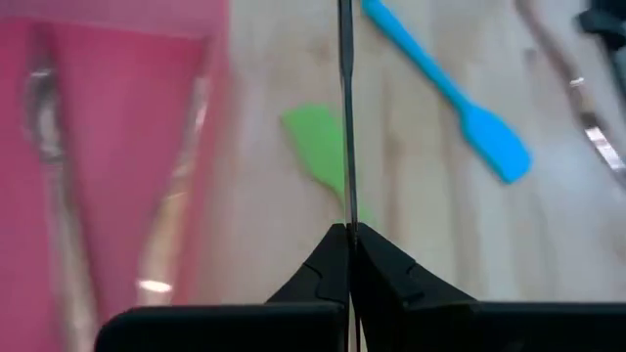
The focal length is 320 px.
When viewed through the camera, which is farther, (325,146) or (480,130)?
(480,130)

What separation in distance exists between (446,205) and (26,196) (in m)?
0.269

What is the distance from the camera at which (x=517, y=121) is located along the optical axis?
0.881 ft

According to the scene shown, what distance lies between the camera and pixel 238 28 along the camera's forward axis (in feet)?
0.846

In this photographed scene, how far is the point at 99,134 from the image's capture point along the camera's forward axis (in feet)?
0.676

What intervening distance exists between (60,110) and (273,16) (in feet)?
0.570

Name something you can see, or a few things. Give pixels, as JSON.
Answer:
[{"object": "dark metal utensil", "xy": [348, 98]}]

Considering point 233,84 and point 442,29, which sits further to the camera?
point 442,29

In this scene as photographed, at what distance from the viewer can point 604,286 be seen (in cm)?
22.4

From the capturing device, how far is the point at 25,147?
7.68 inches

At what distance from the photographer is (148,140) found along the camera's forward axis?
0.210 m

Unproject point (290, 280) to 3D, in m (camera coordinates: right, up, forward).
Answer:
(-0.005, -0.022, 0.068)

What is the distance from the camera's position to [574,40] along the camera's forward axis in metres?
0.322

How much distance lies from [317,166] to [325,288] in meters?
0.161

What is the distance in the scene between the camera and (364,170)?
0.746 ft

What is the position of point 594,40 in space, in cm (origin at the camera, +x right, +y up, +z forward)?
(29.0, 14.4, 32.6)

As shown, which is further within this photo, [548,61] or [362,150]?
[548,61]

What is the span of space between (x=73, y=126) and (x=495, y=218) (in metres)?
0.298
